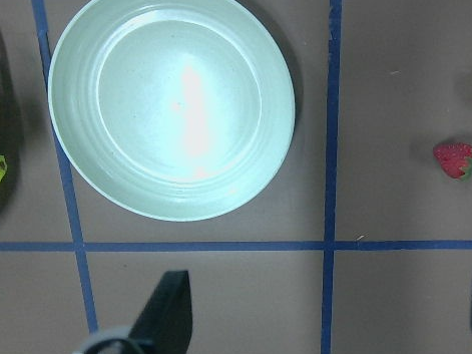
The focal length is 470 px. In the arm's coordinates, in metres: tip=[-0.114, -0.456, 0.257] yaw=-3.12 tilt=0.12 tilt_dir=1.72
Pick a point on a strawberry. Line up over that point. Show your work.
Strawberry: at (456, 158)
Where the gripper would land: (311, 115)
Offset right in the image: about 0.119 m
Offset up in the image: about -0.035 m
Image right, in the arm's axes = (cos(yaw), sin(yaw)) = (cos(-3.12), sin(-3.12)) = (-1.000, -0.022)
Image up, in the arm's axes = (-sin(yaw), cos(yaw)) = (0.022, -1.000)
Move = offset right * image right + offset up * image up = 0.119 * (-1.000, -0.022) + (-0.035) * (0.022, -1.000) = (-0.120, 0.032) m
Goal = tip + move = (-0.114, -0.456) + (-0.120, 0.032) = (-0.234, -0.424) m
Length of the move = sqrt((-0.120)^2 + 0.032^2) = 0.124 m
Lined up to begin with (within 0.02 m)? 0.124 >= 0.02, so no
